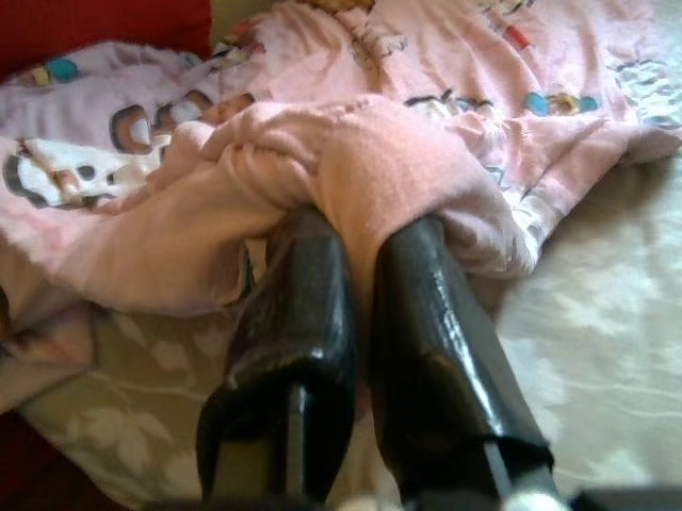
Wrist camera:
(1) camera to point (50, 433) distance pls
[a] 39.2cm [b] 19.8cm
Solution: [a]
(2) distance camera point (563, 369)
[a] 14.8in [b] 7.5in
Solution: [a]
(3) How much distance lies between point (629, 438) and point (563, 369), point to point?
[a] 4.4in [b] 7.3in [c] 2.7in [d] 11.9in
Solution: [c]
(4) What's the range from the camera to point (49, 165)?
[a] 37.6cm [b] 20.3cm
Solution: [a]
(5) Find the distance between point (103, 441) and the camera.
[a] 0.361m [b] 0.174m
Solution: [a]
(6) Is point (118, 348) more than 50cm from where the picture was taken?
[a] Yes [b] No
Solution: [b]
